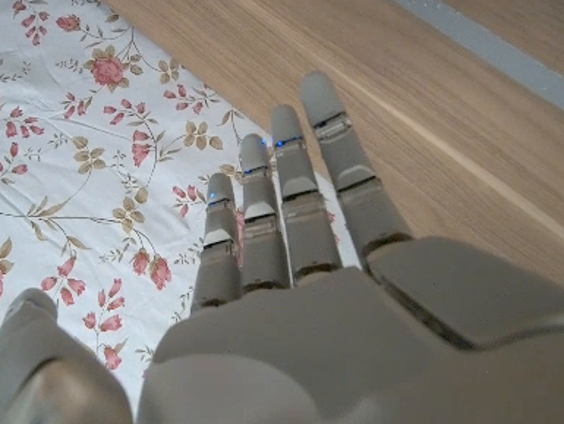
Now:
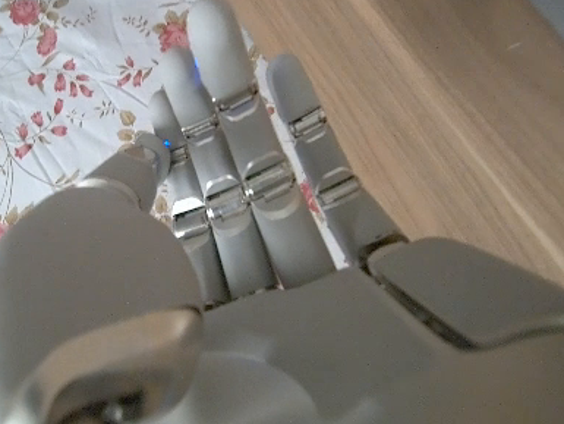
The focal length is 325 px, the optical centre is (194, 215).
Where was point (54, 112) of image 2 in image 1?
[11, 155]
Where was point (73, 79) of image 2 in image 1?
[23, 123]
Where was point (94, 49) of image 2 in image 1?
[36, 94]
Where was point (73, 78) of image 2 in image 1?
[23, 122]
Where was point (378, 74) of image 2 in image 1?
[270, 45]
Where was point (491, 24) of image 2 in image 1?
out of view
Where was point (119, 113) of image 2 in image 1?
[72, 140]
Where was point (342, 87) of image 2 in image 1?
[248, 67]
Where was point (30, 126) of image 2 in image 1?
out of view
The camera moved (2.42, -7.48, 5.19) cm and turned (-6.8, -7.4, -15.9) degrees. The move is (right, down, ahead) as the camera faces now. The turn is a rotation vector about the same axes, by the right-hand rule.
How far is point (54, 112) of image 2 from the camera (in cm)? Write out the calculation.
Match in image 1: (11, 155)
Lens distortion: small, but non-square pixels can throw off triangulation
Estimated depth ≈ 46.2 cm
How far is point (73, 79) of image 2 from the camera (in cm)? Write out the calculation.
Match in image 1: (23, 123)
Lens distortion: small, but non-square pixels can throw off triangulation
Estimated depth ≈ 47.4 cm
